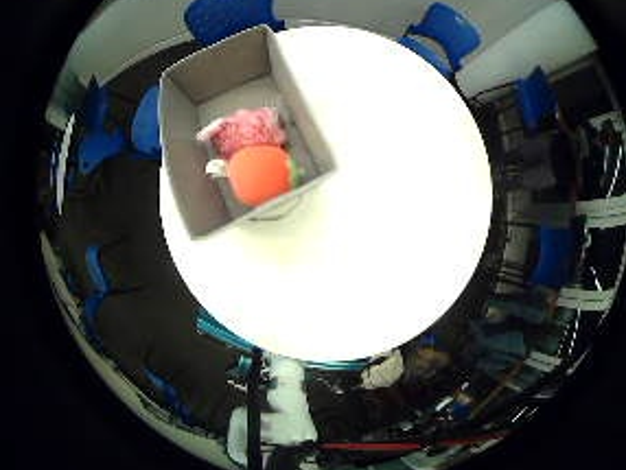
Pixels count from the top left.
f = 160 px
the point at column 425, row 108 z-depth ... 32.2 centimeters
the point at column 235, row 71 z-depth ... 22.6 centimeters
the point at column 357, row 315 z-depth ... 42.0 centimeters
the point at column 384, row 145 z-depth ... 34.2 centimeters
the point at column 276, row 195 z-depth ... 27.7 centimeters
